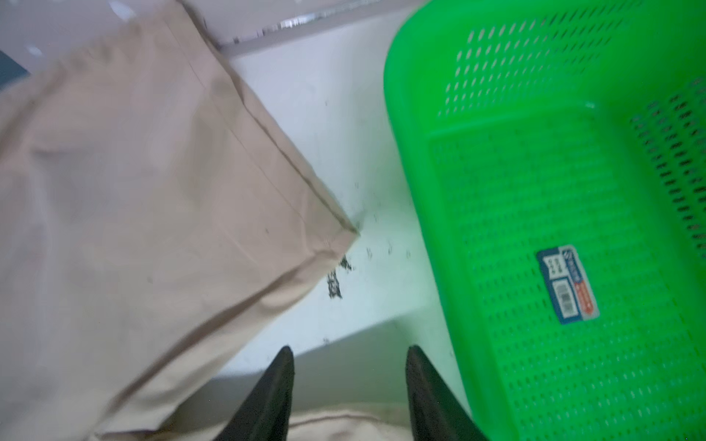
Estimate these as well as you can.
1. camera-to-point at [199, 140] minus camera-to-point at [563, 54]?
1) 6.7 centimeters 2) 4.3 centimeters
2)
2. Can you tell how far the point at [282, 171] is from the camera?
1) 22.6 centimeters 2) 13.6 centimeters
1)
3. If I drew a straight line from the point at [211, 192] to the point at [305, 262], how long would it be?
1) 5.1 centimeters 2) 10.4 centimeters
2)
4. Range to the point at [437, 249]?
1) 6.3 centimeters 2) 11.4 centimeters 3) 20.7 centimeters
2)
